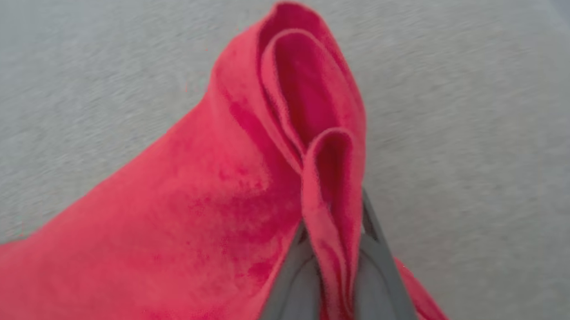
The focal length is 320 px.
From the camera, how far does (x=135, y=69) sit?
21.5 centimetres

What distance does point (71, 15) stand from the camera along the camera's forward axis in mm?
255

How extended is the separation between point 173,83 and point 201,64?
0.067ft

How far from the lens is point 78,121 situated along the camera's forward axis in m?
0.213

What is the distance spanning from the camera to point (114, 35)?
23.2 cm

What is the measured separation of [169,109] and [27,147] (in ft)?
0.321

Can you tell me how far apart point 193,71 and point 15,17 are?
193mm

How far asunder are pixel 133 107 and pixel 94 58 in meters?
0.059

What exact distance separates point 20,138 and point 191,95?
0.389 feet

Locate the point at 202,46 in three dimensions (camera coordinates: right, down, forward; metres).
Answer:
(-0.052, -0.073, 0.207)

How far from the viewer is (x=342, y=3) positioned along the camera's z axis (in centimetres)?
19.1

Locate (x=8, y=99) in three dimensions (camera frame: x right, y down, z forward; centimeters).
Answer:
(-19.1, -4.2, 23.9)

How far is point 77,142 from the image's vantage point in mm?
207

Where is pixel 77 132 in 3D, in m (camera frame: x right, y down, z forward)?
(-0.126, -0.017, 0.210)

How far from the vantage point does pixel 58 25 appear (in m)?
0.255

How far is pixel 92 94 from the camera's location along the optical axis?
217 millimetres

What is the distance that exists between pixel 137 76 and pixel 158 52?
0.81 inches

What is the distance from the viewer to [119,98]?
21.0cm
